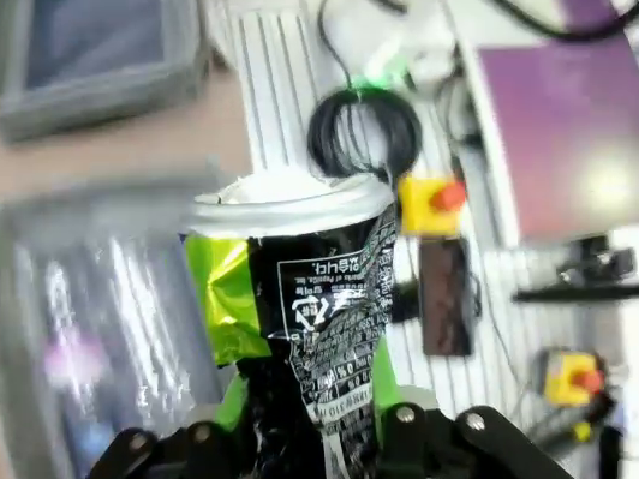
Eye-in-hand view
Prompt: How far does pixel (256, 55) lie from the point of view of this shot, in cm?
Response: Roughly 59.3 centimeters.

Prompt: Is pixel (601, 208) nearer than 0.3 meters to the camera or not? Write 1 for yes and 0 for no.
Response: 0

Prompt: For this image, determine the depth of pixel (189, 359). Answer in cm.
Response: 37.0 centimeters or so.

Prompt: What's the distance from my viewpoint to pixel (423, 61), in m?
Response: Maybe 0.608 meters.

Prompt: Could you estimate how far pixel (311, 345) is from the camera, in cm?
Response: 11.0 centimeters, roughly.

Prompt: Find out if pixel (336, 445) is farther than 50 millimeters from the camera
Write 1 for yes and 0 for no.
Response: 1

